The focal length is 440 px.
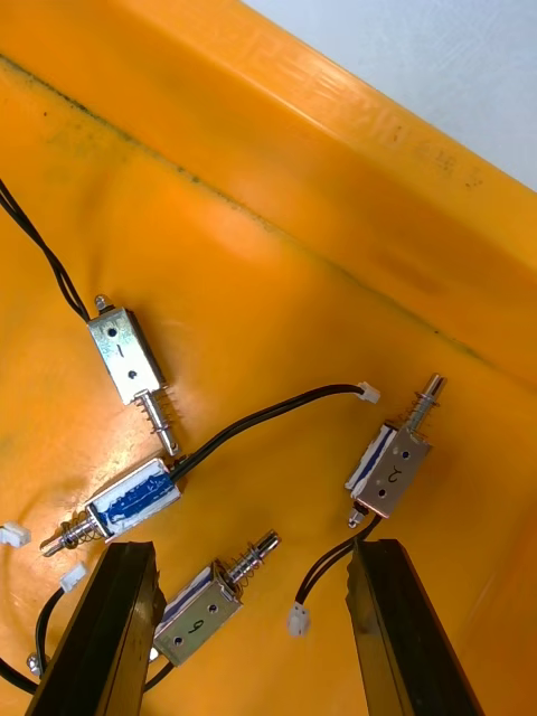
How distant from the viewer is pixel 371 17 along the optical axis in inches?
6.63

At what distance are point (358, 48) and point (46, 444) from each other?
0.189 m

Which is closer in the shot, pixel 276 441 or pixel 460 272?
pixel 460 272

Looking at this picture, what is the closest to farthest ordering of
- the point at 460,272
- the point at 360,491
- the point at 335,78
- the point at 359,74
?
the point at 335,78, the point at 460,272, the point at 360,491, the point at 359,74

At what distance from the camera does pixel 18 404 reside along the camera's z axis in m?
0.156

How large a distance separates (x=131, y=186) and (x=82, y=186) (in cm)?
1.8

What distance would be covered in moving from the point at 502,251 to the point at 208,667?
16.7cm

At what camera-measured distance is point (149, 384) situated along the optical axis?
0.464 feet

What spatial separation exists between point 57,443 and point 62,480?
0.044 ft

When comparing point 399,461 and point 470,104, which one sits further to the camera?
point 470,104

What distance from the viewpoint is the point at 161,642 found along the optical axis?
14.3 centimetres

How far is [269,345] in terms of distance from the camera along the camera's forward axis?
0.529 ft

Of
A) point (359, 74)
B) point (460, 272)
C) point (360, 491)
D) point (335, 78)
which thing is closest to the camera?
point (335, 78)

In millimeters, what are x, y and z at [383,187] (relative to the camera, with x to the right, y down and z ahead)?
(30, -38, 103)

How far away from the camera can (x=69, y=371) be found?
157mm

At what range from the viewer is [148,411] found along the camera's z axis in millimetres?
146

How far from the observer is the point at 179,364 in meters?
0.159

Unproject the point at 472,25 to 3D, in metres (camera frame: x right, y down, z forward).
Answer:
(0.084, -0.126, 0.170)

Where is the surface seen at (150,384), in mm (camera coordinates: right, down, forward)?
(-35, 12, 142)

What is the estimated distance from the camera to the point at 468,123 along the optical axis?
6.66 inches

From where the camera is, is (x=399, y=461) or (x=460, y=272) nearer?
(x=460, y=272)

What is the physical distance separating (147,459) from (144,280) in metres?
0.064

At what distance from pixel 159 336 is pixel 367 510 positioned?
96mm
